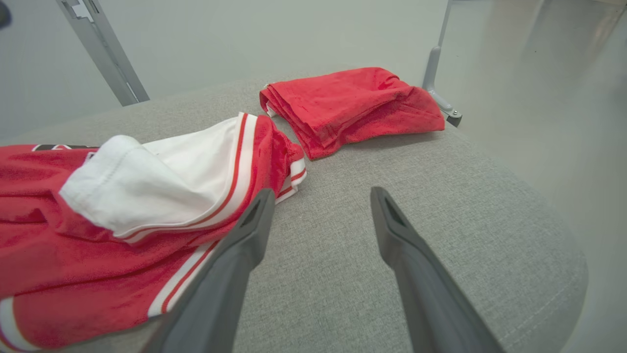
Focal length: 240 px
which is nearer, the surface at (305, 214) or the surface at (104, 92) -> surface at (305, 214)
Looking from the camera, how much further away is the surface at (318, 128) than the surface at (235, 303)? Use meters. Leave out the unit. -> 0.155
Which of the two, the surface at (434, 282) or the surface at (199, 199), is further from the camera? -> surface at (199, 199)
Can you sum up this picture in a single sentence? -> Two dark gripper fingers reach over a grey fabric-like surface holding a folded red cloth and a larger rumpled red garment with white parts and striped trim.
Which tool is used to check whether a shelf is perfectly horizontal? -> A spirit level
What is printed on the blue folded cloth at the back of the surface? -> The folded cloth at the back is red, not blue, and no print is visible on it.
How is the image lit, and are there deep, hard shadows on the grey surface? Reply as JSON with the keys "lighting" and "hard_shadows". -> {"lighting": "soft and even", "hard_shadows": false}
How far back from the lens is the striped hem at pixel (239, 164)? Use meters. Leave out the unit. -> 0.166
